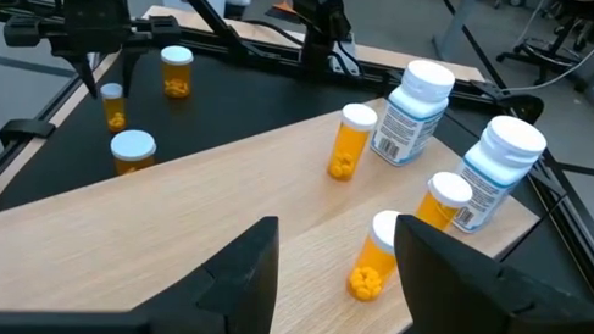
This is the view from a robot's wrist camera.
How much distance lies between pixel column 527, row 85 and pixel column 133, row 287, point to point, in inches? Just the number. 127.7
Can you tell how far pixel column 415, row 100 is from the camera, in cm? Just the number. 31.5
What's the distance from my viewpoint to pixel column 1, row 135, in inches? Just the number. 19.5
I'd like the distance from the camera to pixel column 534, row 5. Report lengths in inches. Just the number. 149.9
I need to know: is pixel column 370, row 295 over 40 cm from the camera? No.
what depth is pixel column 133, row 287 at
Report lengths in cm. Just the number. 22.8
